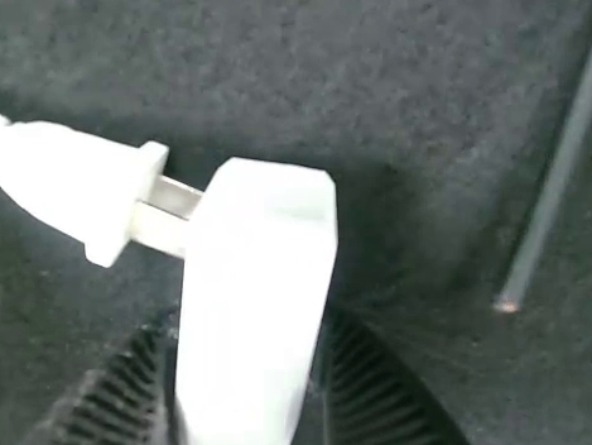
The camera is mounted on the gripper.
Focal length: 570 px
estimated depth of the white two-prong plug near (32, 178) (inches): 4
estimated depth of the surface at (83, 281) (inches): 5
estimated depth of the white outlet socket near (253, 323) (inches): 4
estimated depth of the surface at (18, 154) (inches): 4
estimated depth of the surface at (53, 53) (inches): 4
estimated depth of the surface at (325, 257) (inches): 4
